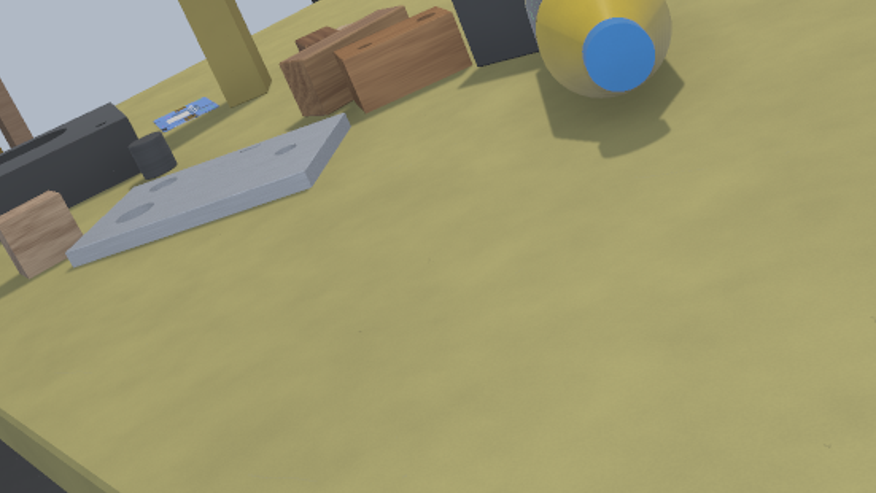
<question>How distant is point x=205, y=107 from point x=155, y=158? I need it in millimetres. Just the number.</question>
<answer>203</answer>
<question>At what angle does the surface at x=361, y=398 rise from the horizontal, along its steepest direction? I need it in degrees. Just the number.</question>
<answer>0</answer>
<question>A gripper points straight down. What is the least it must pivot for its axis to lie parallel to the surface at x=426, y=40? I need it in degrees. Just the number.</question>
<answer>0</answer>
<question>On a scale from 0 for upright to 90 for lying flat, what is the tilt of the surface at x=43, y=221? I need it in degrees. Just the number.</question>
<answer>0</answer>
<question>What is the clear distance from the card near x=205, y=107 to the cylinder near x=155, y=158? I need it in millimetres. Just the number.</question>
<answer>143</answer>
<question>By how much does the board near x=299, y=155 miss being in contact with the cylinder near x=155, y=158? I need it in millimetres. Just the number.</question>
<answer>52</answer>
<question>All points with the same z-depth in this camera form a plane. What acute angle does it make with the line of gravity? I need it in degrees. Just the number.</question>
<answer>21</answer>
